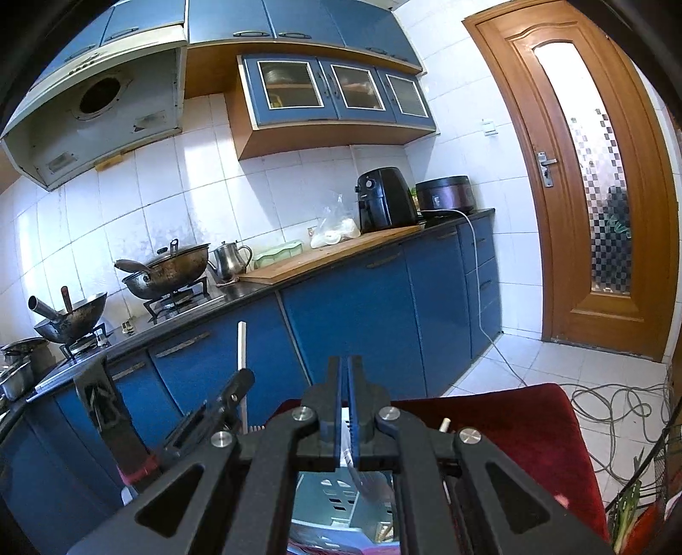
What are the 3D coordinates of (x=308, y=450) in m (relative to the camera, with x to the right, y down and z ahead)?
(-0.010, 0.047, 0.069)

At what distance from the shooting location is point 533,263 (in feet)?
3.742

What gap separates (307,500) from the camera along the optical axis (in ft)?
0.670

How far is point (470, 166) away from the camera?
1233mm

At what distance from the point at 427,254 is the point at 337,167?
0.714m

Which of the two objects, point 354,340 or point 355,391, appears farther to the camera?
point 354,340

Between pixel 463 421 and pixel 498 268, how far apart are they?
128.1 cm

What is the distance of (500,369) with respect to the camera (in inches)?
45.97

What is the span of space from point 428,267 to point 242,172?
91.8 centimetres

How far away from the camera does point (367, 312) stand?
0.837m

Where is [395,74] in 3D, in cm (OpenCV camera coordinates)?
(30.4, -125.6, 106.8)

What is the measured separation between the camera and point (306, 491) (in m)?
0.206

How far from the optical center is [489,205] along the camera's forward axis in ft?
4.100

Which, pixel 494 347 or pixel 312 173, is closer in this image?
pixel 312 173

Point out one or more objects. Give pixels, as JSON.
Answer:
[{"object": "metal utensil", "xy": [362, 480]}]

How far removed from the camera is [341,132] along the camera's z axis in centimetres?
107.0

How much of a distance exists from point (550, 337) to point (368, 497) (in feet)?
5.086

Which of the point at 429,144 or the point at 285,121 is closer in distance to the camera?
the point at 285,121
